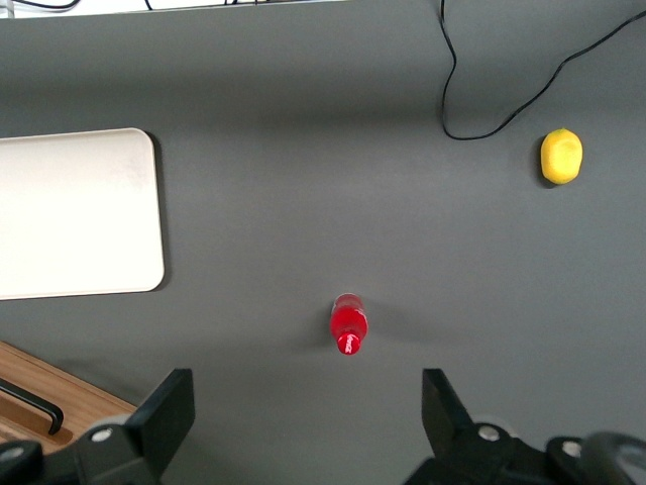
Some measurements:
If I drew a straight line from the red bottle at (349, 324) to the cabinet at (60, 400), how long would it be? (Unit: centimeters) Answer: About 47.0 centimeters.
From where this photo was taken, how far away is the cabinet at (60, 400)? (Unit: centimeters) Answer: Roughly 58.9 centimeters.
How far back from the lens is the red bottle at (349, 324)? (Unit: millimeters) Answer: Maybe 487 millimeters.
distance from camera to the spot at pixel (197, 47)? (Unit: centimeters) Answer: Close to 62.3 centimeters.
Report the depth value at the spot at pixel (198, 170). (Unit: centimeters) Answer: Looks like 63.5 centimeters.
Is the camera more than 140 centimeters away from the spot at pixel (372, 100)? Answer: Nope
